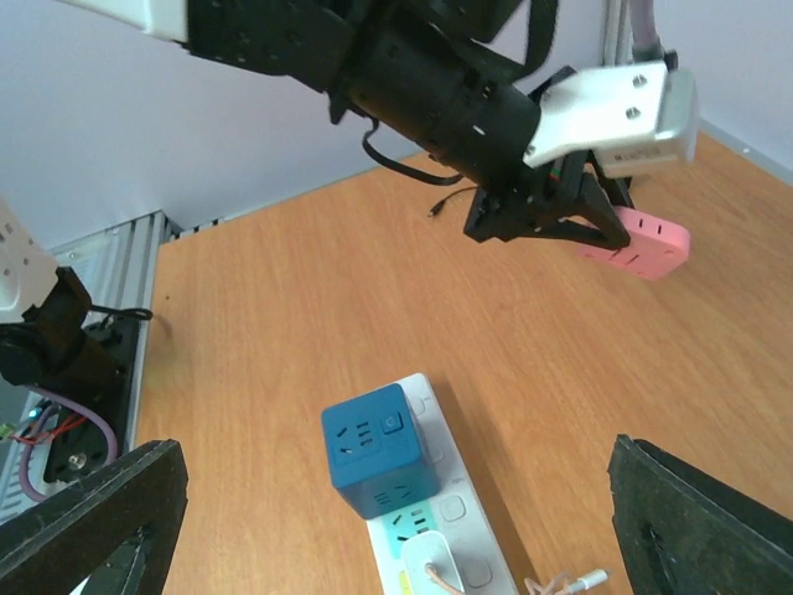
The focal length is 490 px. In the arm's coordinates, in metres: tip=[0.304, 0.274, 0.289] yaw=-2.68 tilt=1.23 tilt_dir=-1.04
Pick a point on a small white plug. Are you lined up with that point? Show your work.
Small white plug: at (434, 562)
Spot straight below the gripper: below the picture
Error right in the picture ≈ -0.016 m
Error up in the picture ≈ 0.040 m
Picture right, in the arm's axes = (cos(yaw), sin(yaw)) = (cos(-2.68), sin(-2.68)) = (-0.895, -0.445)
Picture up, in the arm's axes = (-sin(yaw), cos(yaw)) = (0.445, -0.895)
Move = error right * picture right + error up * picture up = -0.016 * (-0.895, -0.445) + 0.040 * (0.445, -0.895) = (0.032, -0.029) m
Target = tip + move = (0.304, 0.274) + (0.032, -0.029) = (0.336, 0.245) m
Length of the move = sqrt(0.032^2 + (-0.029)^2) = 0.043 m
Lined up (within 0.02 m)? 0.043 >= 0.02, so no
